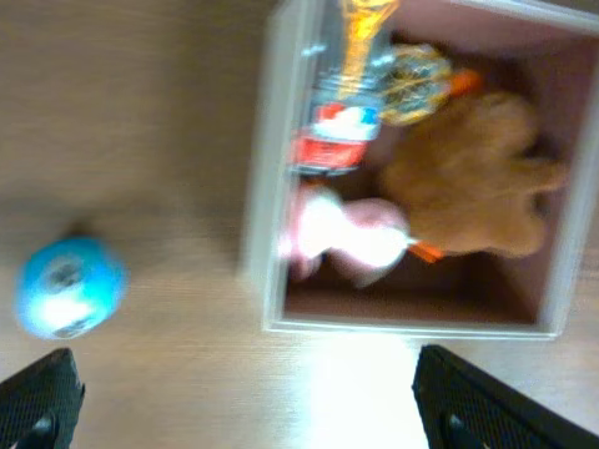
Prompt: If you pan a magnifier upward starting at the photo's bottom edge, which of the brown plush or the round blue-and-white toy does it pass over first?
[A] the brown plush
[B] the round blue-and-white toy
Response: [B] the round blue-and-white toy

Prompt: Which half of the photo, right or left, would you crop off to keep the brown plush?
[A] left
[B] right
Response: [A] left

Prompt: To shove the brown plush toward the middle of the image, which side of it do you press on, left or right?
[A] right
[B] left
Response: [A] right

Prompt: With x increasing rightward, is the step dx from the image centre to the round blue-and-white toy positive?
[A] no
[B] yes
Response: [A] no

Prompt: Cropping away the lower part of the picture bit by bit, which of the round blue-and-white toy or the brown plush is the last to remain?
[A] the brown plush
[B] the round blue-and-white toy
Response: [A] the brown plush

Prompt: Which side border of the image, left or right, has more space between it and the round blue-and-white toy?
[A] left
[B] right
Response: [B] right

